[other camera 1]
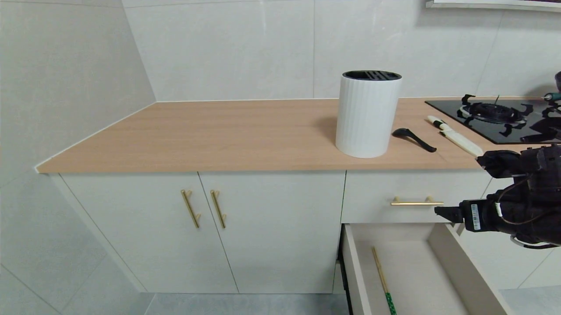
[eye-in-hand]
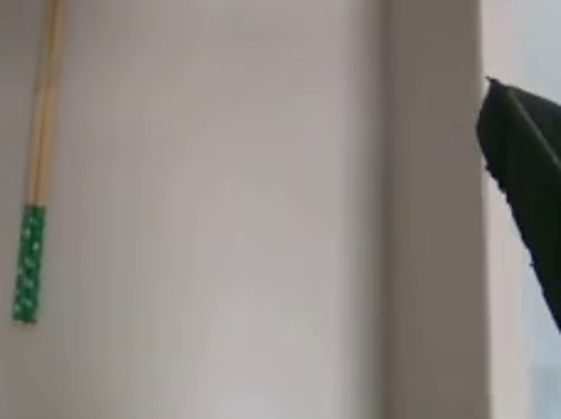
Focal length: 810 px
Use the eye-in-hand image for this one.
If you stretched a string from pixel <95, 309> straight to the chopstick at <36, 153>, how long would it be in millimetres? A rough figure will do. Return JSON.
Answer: {"estimate_mm": 106}
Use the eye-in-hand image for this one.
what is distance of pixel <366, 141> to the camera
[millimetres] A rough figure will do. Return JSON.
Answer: {"estimate_mm": 536}
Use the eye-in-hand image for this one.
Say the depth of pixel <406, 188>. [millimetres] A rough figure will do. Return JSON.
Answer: {"estimate_mm": 503}
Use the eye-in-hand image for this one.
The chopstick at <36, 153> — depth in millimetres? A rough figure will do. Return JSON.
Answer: {"estimate_mm": 502}
